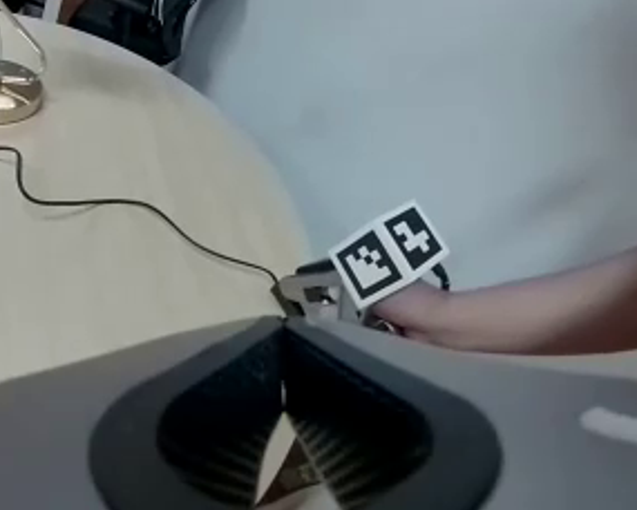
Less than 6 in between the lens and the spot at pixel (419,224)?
No.

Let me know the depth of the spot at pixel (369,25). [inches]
About 31.6 in.

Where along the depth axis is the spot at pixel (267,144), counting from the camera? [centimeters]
About 113.7 cm.

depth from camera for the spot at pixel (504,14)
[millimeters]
About 583 mm.

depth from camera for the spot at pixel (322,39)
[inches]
About 36.1 in.

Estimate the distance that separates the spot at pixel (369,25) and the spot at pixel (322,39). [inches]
About 7.1 in.

